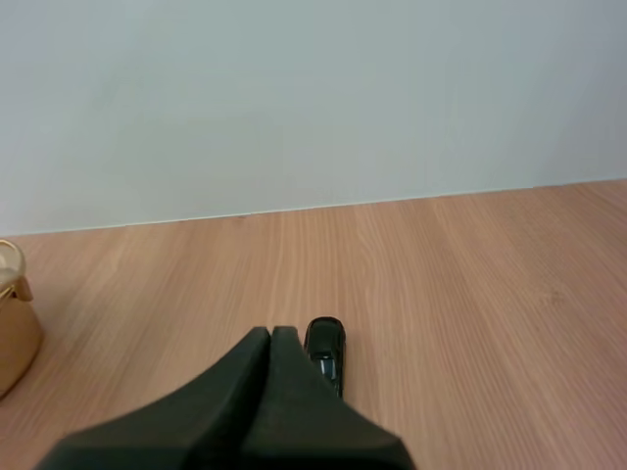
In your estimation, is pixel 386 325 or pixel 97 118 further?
pixel 97 118

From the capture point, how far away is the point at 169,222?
1.468 ft

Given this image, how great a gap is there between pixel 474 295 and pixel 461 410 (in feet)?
0.340

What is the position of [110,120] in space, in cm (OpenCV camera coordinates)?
(-20.6, -11.8, 37.6)

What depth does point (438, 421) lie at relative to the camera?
0.734 ft

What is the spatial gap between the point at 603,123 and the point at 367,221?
261 mm

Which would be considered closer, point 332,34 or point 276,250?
point 332,34

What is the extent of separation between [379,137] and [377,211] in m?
0.079

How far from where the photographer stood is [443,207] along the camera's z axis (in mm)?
413

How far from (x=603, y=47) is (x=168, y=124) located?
16.49 inches

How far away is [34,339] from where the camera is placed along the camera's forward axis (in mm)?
293

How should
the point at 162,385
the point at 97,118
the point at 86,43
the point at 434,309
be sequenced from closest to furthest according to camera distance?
1. the point at 162,385
2. the point at 434,309
3. the point at 86,43
4. the point at 97,118

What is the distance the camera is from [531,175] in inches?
16.45

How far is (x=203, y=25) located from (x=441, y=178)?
0.280 m

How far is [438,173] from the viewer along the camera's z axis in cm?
41.6

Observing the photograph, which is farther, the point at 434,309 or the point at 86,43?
the point at 86,43

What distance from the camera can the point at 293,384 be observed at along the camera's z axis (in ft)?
0.253

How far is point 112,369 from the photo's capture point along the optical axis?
28.0 centimetres

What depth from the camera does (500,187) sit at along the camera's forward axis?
1.399ft

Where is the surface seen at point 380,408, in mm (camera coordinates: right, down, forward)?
(40, 105, 234)

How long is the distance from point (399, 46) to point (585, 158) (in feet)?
0.794

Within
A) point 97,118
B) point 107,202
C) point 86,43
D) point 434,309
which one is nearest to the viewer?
point 434,309

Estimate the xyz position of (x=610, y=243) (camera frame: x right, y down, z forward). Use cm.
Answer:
(26.3, 0.4, 33.5)
